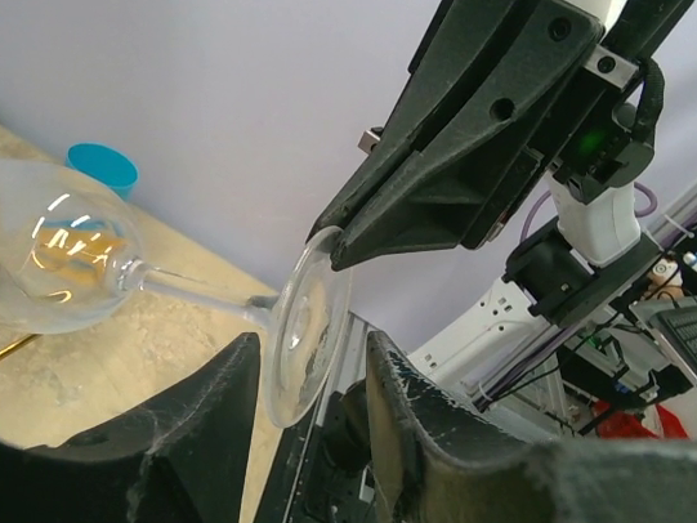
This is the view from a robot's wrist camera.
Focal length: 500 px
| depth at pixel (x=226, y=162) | 806 millimetres |
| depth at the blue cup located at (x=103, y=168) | 628 millimetres |
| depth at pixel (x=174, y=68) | 745 millimetres |
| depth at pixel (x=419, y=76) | 183 millimetres |
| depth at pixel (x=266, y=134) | 771 millimetres |
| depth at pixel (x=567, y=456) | 32 millimetres |
